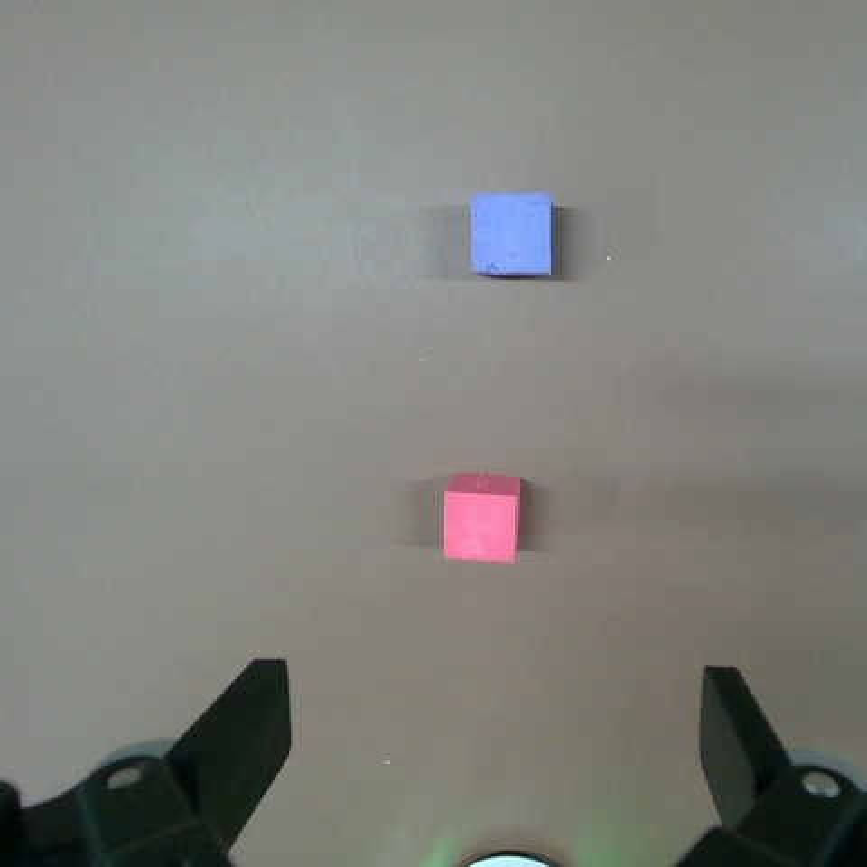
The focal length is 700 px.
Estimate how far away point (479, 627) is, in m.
0.665
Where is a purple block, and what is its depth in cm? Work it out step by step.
Location: (508, 221)
Edge pixels: (512, 194), (512, 275)
Apparent span = 275 - 194 = 81 px
Physical span ≈ 6.1 cm
Depth = focal length * physical span / apparent span = 700 * 6.1 / 81 = 52.7 cm
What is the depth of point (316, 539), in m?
0.651
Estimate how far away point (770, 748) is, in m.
0.117
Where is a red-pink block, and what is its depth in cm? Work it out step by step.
Location: (481, 531)
Edge pixels: (479, 558), (484, 474)
Apparent span = sqrt((484 - 479)^2 + (558 - 474)^2) = 84 px
Physical span ≈ 7.5 cm
Depth = focal length * physical span / apparent span = 700 * 7.5 / 84 = 62.5 cm
